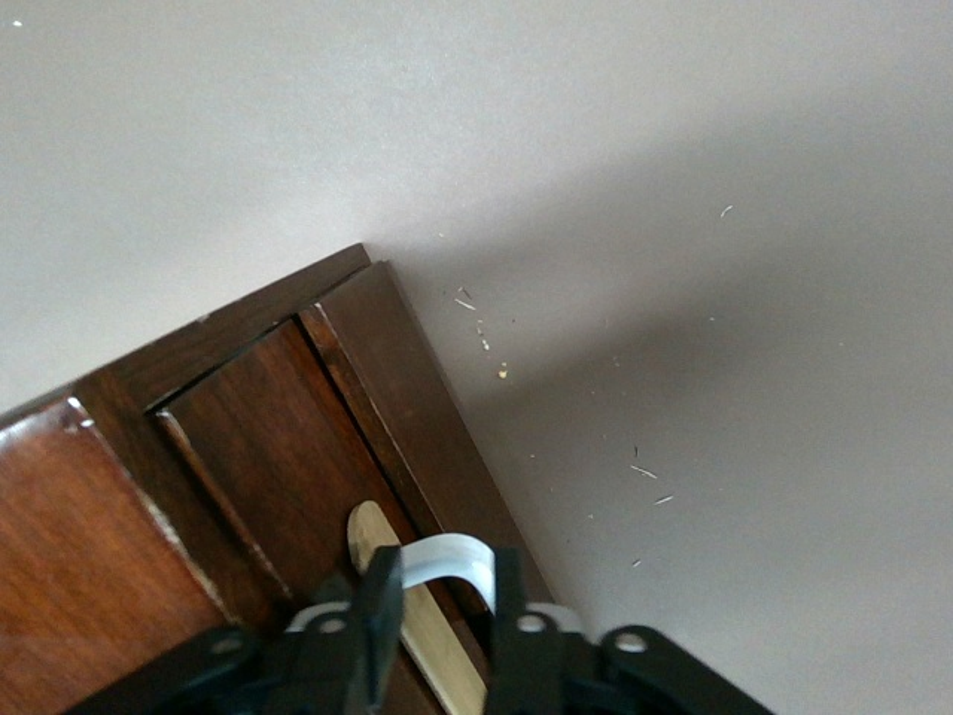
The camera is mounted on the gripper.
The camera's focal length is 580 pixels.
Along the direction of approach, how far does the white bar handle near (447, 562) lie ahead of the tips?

0.3 inches

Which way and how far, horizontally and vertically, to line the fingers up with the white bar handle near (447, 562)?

right by 0.0 inches, up by 0.1 inches

